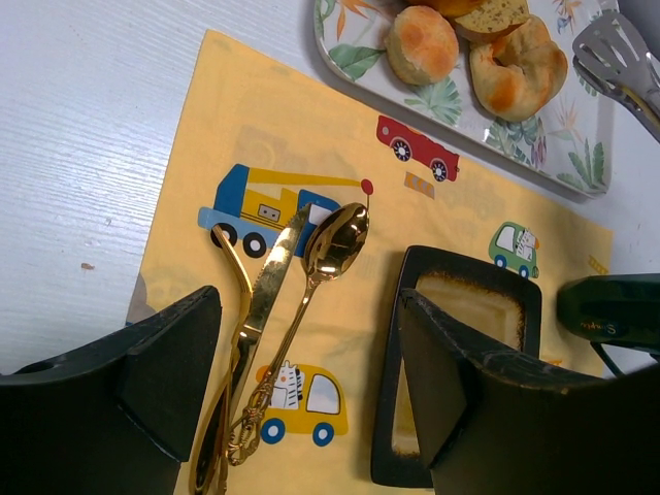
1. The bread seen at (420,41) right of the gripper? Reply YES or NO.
YES
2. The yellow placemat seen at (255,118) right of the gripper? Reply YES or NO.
NO
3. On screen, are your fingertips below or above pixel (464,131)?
below
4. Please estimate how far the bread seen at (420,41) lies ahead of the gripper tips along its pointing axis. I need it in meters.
0.263
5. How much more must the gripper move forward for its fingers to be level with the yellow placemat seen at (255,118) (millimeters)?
181
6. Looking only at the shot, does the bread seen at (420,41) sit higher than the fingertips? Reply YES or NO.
YES
